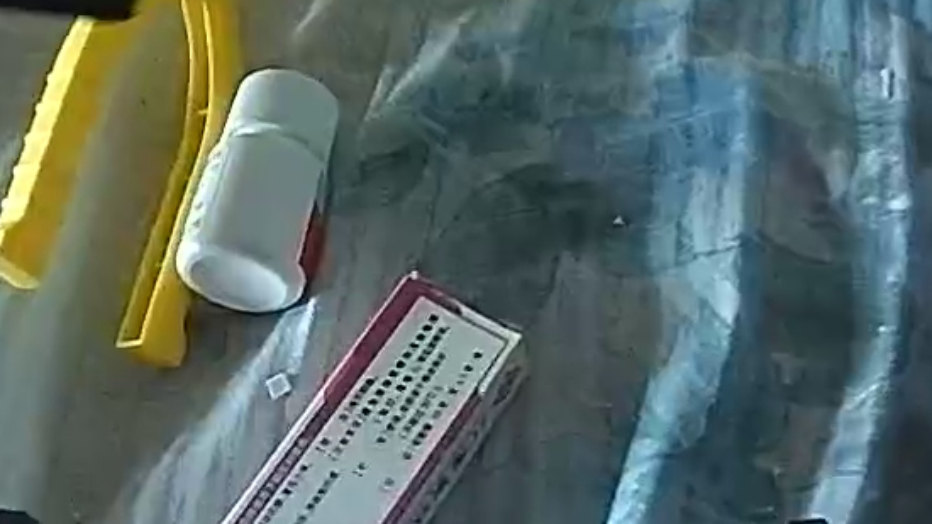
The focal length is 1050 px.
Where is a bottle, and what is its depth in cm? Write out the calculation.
Position in the image: (256, 183)
Edge pixels: (229, 311), (286, 70)
Size in the image = sqrt((286 - 229)**2 + (311 - 70)**2) = 248 px
Real size ~ 5.6 cm
Depth = focal length * real size / size in the image = 1050 * 5.6 / 248 = 23.7 cm
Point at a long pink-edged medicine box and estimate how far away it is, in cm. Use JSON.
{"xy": [334, 509], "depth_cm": 18.9}
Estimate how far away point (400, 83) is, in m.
0.256
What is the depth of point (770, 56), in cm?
24.9
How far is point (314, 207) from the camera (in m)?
0.227
